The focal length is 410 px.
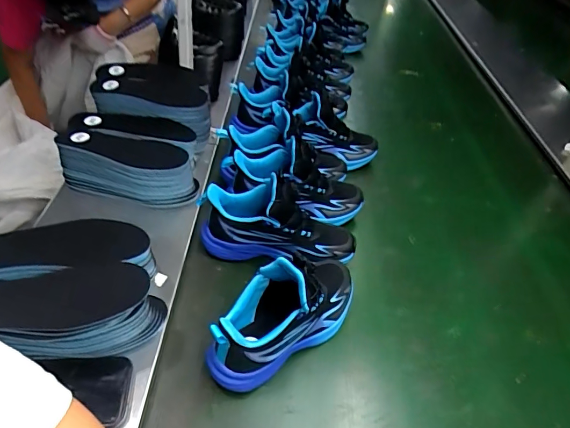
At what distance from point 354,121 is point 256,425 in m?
0.75

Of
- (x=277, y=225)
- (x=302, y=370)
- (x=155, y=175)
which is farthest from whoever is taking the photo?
(x=155, y=175)

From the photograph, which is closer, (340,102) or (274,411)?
(274,411)

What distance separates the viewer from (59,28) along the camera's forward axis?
1.08 meters

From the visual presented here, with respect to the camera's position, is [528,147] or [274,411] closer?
[274,411]

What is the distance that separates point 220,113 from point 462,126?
0.61 m

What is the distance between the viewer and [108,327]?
44.1cm

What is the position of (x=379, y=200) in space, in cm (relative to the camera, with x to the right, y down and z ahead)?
(19.5, -2.7, 84.4)

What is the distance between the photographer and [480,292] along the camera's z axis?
2.167ft

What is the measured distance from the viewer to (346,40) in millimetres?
1323

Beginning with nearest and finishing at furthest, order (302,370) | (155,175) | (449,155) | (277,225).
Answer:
(302,370) < (277,225) < (155,175) < (449,155)

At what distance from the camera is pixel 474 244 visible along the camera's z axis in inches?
29.12

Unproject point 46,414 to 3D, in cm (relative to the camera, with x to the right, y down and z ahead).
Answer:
(-15.1, 12.7, 25.9)

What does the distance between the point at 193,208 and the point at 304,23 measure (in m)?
0.66

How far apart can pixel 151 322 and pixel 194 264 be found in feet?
0.49

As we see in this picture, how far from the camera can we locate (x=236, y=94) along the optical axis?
2.811ft

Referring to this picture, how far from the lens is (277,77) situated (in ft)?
3.01

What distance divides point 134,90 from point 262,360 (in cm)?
55.0

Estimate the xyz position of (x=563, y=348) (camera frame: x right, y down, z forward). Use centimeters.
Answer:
(40.6, 19.5, 59.3)

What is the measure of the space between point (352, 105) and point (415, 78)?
0.46 metres

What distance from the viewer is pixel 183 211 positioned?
0.71 m

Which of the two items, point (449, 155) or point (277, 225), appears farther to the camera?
point (449, 155)

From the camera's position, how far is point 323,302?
539mm
